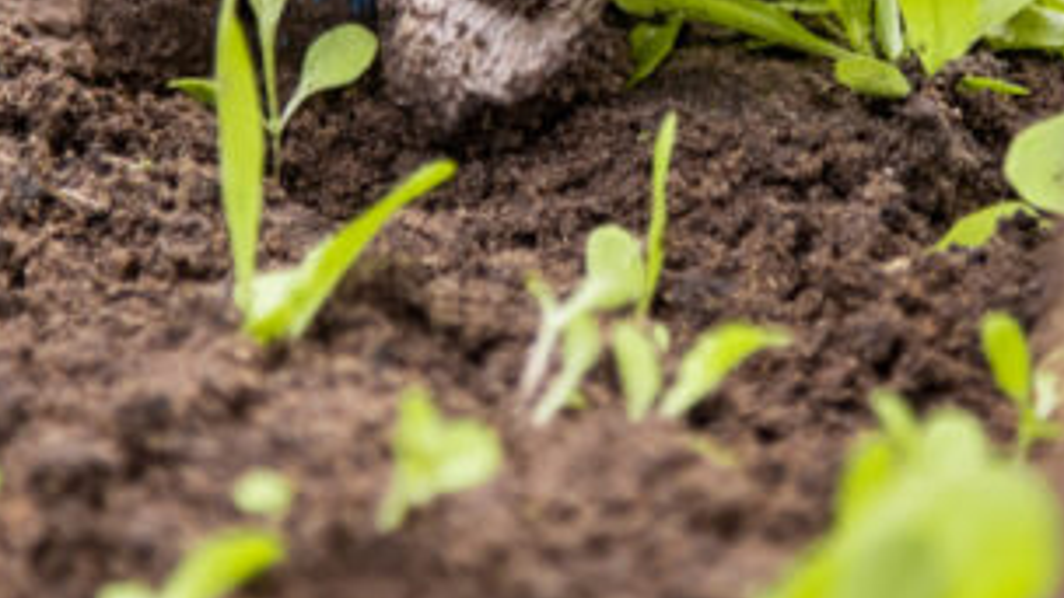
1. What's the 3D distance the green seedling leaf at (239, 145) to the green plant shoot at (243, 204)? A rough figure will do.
9 mm
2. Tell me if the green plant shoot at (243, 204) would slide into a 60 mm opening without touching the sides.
yes
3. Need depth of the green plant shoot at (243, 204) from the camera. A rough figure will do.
512 mm
